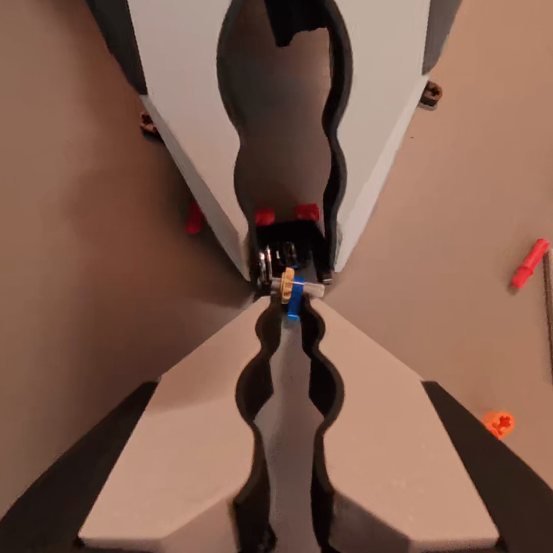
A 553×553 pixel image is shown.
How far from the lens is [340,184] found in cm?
12.7

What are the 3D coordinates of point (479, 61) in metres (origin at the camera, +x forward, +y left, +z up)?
(0.195, -0.087, 0.088)

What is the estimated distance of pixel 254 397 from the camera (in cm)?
10.1

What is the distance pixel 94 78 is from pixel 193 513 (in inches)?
6.38

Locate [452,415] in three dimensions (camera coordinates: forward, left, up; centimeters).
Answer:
(8.1, -3.6, -2.9)

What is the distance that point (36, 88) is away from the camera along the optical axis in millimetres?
168

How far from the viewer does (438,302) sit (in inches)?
6.37

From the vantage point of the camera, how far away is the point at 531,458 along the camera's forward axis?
0.147 metres

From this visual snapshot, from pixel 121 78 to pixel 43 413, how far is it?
12.3 cm

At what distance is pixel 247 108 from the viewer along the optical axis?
0.176 meters

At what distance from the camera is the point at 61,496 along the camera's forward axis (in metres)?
0.066

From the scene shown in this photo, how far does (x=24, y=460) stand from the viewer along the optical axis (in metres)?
0.130

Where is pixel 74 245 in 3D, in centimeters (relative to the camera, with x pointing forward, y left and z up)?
(15.3, 6.9, 0.8)

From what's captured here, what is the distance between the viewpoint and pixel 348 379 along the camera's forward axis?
9.3 cm
